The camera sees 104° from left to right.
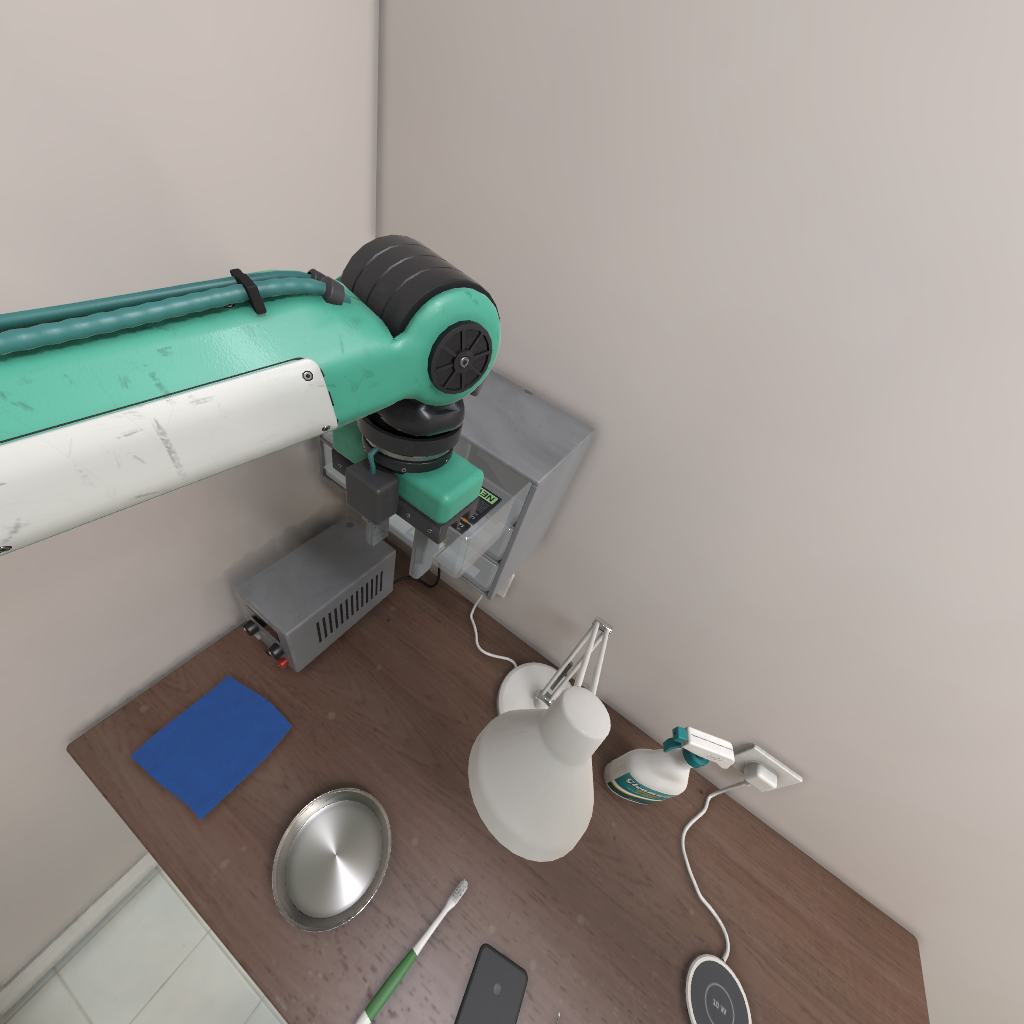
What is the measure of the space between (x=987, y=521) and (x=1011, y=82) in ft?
1.080

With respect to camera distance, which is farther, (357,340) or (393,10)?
(393,10)

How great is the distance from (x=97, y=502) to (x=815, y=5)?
1.723 feet

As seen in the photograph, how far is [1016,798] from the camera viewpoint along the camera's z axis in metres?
0.480

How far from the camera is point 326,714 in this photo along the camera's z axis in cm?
69.0

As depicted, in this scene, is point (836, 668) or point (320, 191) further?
point (836, 668)

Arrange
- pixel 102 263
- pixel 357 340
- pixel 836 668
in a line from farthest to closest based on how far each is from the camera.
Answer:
pixel 836 668 > pixel 102 263 > pixel 357 340

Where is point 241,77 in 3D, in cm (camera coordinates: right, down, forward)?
(-24.8, -39.8, 36.2)

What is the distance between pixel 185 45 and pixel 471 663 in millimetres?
875

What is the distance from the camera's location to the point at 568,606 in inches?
29.38

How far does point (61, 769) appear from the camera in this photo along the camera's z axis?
62.2cm

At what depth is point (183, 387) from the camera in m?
0.146

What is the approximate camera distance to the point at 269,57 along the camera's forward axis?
37.0cm

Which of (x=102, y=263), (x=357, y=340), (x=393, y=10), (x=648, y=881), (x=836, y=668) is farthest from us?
(x=648, y=881)

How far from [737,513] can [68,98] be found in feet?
2.323

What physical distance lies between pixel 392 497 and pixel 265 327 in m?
0.136

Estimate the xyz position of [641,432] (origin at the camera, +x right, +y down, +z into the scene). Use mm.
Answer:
(164, -101, 499)

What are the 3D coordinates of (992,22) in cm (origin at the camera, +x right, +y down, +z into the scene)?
(30.0, -30.6, 24.6)

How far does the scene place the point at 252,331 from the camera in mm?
156

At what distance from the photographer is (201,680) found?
2.221ft

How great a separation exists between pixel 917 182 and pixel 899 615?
1.367 ft

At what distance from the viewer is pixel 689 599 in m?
0.590

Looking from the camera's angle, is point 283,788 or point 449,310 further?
point 283,788
